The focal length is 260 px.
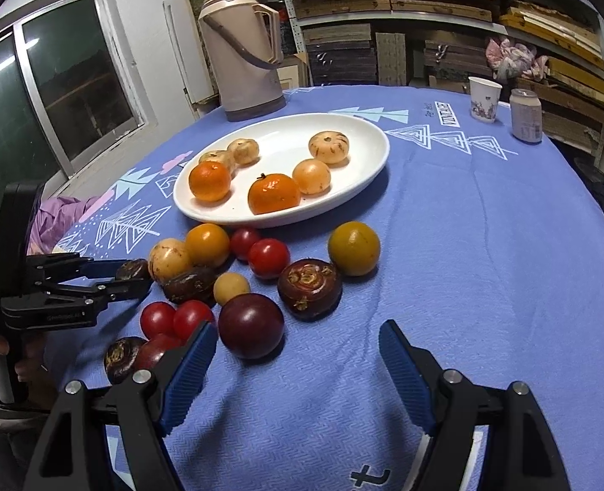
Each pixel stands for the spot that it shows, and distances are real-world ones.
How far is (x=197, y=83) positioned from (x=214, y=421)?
1.841m

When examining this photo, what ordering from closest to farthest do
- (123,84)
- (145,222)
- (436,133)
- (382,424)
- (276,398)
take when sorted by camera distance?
(382,424) < (276,398) < (145,222) < (436,133) < (123,84)

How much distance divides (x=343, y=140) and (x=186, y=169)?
0.666ft

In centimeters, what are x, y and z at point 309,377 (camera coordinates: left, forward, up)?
(-0.5, 13.7, -7.6)

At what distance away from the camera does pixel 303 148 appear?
340 mm

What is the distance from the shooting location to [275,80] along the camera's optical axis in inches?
21.10

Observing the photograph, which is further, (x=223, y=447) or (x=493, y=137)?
(x=493, y=137)

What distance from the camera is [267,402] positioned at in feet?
0.423

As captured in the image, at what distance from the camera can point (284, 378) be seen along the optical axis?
139 millimetres

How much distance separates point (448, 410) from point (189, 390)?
0.088 metres

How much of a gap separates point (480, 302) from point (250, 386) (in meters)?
0.162

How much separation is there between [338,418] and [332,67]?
5.208 feet

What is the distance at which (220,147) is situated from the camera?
13.98 inches

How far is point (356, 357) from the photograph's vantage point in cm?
14.0

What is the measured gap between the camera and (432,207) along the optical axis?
22.3 centimetres

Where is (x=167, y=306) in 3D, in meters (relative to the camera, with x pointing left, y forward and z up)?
(0.098, 0.168, -0.044)

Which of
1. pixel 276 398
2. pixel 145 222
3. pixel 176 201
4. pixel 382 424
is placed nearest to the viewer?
pixel 382 424

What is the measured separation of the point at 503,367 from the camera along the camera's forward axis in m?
0.109

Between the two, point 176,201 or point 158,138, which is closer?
point 176,201

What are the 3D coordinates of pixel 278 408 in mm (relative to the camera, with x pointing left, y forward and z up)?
(13, 125, -92)

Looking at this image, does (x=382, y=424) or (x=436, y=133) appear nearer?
(x=382, y=424)

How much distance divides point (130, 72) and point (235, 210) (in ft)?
5.004

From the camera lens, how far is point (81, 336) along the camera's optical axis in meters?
0.180
